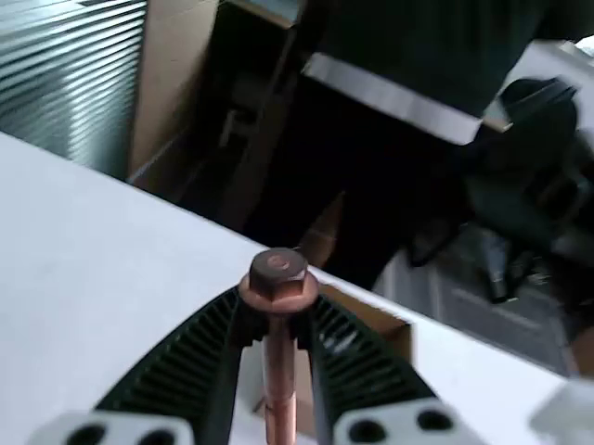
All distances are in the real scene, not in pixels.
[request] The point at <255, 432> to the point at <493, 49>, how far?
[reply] 68.8 cm
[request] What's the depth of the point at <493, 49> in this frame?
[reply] 70.9 cm
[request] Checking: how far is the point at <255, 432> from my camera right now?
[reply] 39.6 cm
